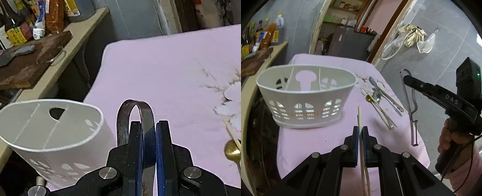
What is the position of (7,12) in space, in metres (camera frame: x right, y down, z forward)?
(-0.461, -0.325, 0.788)

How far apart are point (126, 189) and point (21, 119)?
28.3 cm

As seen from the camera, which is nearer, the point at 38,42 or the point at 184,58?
the point at 184,58

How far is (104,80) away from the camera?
487 mm

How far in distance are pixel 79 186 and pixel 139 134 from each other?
0.149ft

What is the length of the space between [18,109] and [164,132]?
0.265 metres

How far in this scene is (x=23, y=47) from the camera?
72.7 centimetres

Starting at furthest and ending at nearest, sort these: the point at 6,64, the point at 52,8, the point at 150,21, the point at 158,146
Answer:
the point at 150,21 > the point at 52,8 > the point at 6,64 > the point at 158,146

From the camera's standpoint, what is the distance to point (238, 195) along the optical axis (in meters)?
0.071

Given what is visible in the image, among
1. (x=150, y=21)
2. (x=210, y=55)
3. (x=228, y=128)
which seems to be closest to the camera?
(x=228, y=128)

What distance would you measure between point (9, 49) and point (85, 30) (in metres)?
0.365

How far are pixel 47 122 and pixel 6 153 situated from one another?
0.211 metres

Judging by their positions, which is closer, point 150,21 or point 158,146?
point 158,146

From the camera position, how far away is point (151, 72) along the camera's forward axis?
44.9cm

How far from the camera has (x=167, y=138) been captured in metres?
0.105

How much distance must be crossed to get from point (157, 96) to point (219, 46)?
0.172 metres

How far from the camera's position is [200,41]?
456 millimetres

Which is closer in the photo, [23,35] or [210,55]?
[210,55]

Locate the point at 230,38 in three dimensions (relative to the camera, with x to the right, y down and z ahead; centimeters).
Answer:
(23.0, -12.2, 42.7)

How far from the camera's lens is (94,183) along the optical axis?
81 millimetres

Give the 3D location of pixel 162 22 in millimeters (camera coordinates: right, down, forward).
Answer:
(164, -293, 849)

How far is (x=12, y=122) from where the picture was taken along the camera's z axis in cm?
31.1

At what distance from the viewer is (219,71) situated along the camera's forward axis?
0.384 metres
